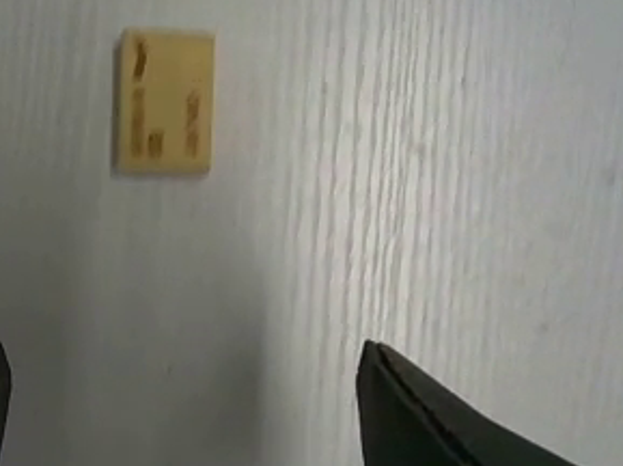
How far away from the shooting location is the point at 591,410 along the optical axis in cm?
22.4

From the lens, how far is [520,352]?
22.1 cm

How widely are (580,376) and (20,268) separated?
0.476 ft

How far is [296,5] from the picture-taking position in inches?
8.28

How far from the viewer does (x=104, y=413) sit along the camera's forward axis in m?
0.208

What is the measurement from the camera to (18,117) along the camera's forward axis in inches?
7.98

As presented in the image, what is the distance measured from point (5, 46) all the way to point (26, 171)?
1.22 inches

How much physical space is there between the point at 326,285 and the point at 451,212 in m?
0.036

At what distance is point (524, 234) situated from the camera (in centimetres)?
22.0

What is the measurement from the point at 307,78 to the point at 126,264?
6.4 cm

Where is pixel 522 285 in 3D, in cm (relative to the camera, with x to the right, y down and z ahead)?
(5.3, 1.4, 22.1)

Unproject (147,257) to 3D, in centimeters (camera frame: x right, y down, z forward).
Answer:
(-4.1, 0.6, 20.8)

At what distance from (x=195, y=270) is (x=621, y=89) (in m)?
0.116

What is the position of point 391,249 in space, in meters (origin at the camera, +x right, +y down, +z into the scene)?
(0.019, 0.004, 0.216)

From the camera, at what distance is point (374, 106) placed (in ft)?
0.702

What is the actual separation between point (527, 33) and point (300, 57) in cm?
5.7

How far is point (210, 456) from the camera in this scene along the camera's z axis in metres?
0.212

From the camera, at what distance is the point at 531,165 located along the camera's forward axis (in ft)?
0.720
